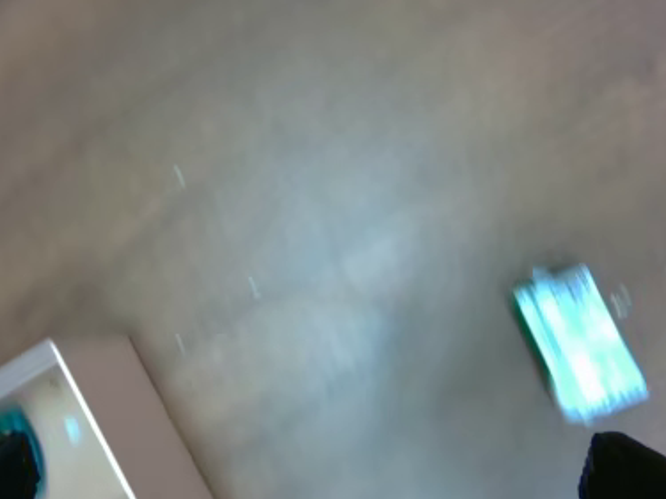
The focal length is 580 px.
Compared with point (x=146, y=373), is point (x=586, y=366) closer to the camera? Reply YES or NO.
=> YES
What's the spatial distance between point (x=29, y=190) and point (x=253, y=459), in millimetres? Just the number.
=> 299
Point (x=395, y=192) is less than 200 millimetres from camera, true? Reply YES or NO.
=> NO
Looking at this photo, what's the depth of point (x=483, y=98), in millimetres? Just the number.
=> 443
Tell me the distance from the viewpoint to point (x=29, y=190). Use millimetres. Just the number.
=> 488
What's the as-the-crow-flies distance from point (x=483, y=98) to point (x=542, y=135), in millimetres? Just the number.
=> 51
Point (x=542, y=135) is how far from the camera, in millimetres? Just the number.
=> 436
